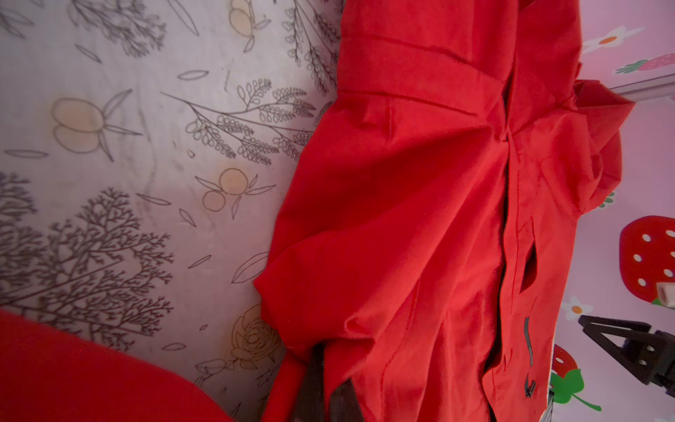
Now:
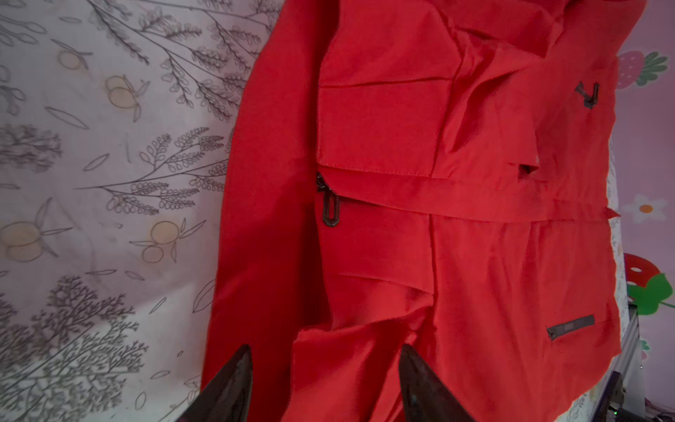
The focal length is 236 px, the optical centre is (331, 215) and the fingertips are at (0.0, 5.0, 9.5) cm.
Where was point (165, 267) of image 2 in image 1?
[221, 220]
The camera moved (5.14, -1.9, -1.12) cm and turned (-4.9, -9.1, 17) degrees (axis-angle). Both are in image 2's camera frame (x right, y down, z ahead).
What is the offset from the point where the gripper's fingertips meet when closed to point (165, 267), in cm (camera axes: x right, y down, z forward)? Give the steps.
Match in image 1: (221, 220)
Lens distortion: small
With the camera's turn undone = (221, 220) rotated by (4.9, 9.1, -17) degrees = (267, 225)
Disparity in x = 267 - 165 = 102 px
Pixels from centre = 267 - 331 = -64 px
Depth = (focal length · move right - pixels from centre · move ahead) / disparity = (236 · 5.14 - (-64) · (-1.12)) / 102 = (1213.04 - 71.68) / 102 = 1141.36 / 102 = 11.2 cm
Right of the camera ≈ -7.9 cm
Down from the camera ≈ 2.3 cm
Offset = (right, down, depth) - fingertips = (-7.9, 2.3, 11.2) - (0.0, 5.0, 9.5) = (-7.9, -2.7, 1.7) cm
Between the fingers? no
